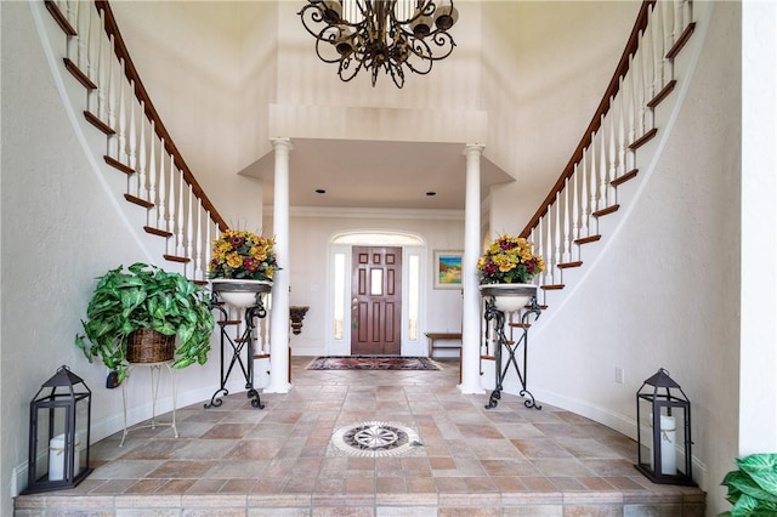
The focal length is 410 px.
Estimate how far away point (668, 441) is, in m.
2.09
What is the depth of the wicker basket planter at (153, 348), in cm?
247.3
